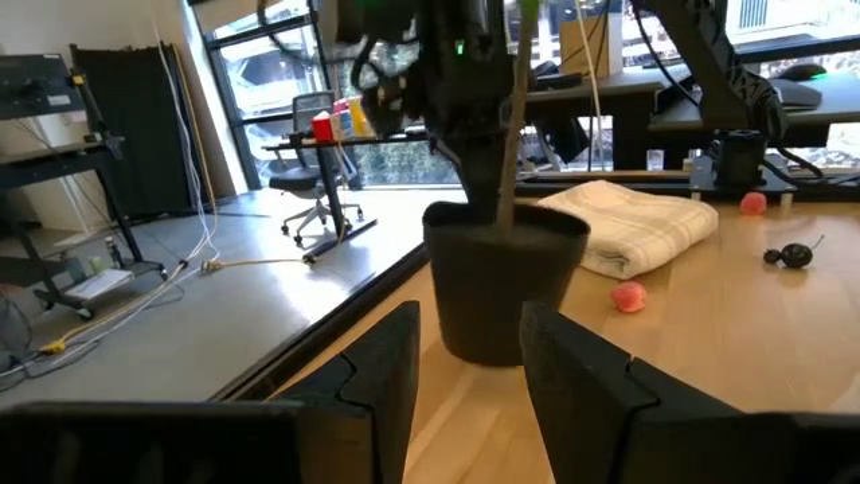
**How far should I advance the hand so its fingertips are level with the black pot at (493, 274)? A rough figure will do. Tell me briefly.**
The black pot: 7 inches.

